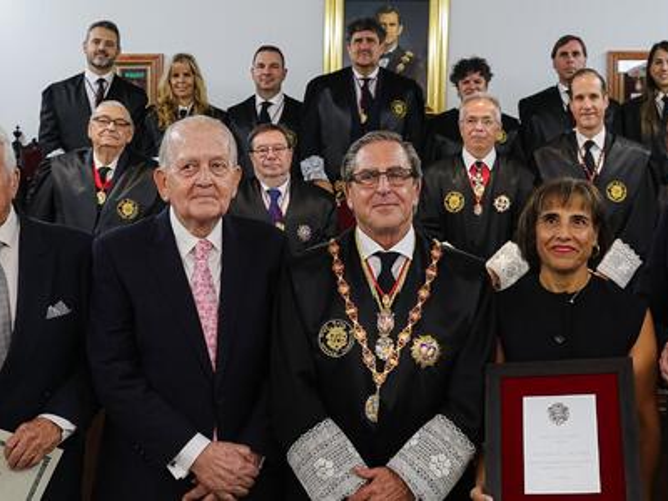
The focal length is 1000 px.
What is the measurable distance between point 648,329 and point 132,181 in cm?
287

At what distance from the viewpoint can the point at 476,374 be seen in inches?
96.0

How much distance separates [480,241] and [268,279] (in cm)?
229

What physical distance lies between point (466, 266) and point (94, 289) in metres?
0.95

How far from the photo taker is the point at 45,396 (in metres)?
2.57

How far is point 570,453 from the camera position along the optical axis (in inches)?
89.3

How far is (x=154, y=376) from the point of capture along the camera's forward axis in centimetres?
254

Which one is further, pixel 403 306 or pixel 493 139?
pixel 493 139

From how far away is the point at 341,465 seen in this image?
2.36 m

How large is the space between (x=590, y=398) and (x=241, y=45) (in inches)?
230

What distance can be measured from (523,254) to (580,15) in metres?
5.10

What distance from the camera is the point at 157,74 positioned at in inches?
302

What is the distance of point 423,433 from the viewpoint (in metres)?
2.40

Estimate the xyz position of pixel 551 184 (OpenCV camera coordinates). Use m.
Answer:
(0.59, -0.18, 2.67)

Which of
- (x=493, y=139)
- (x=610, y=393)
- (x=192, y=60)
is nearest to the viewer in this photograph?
(x=610, y=393)

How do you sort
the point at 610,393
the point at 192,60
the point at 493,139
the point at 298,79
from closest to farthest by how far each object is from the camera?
the point at 610,393 → the point at 493,139 → the point at 192,60 → the point at 298,79

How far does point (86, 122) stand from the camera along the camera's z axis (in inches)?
256

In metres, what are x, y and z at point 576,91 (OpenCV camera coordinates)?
(1.19, -0.78, 4.87)

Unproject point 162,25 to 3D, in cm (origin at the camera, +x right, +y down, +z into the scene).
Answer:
(-131, -172, 775)

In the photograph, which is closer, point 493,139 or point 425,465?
point 425,465

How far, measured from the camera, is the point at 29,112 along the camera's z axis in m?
7.95

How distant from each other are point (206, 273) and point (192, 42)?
5447 millimetres

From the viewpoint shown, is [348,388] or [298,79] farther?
[298,79]
